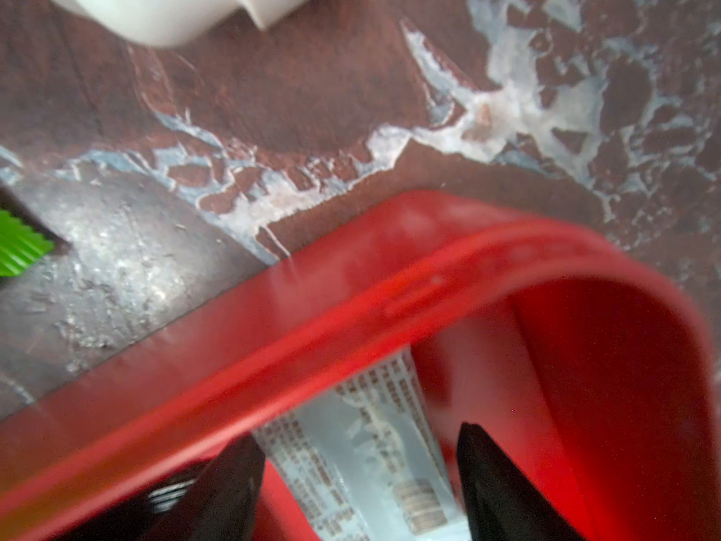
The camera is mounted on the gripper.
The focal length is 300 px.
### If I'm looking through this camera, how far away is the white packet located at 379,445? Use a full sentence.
The camera is separated from the white packet located at 379,445 by 88mm.

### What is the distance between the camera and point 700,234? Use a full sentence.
From the viewpoint of this photo, point 700,234 is 98mm away.

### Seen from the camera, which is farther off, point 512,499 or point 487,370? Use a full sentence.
Comparing how far point 512,499 and point 487,370 are from the camera, the farther is point 487,370.

